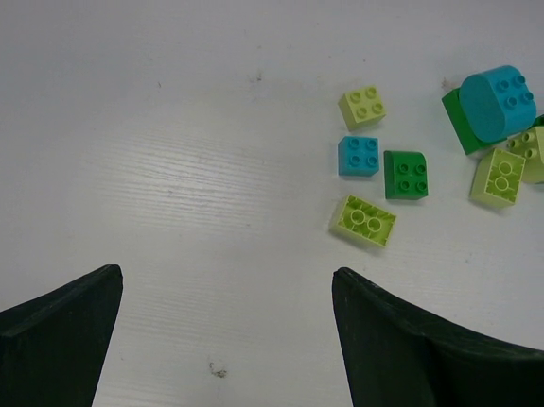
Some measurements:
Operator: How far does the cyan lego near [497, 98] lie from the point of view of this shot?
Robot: 30.7cm
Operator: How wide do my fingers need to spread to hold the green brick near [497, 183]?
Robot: 3.8cm
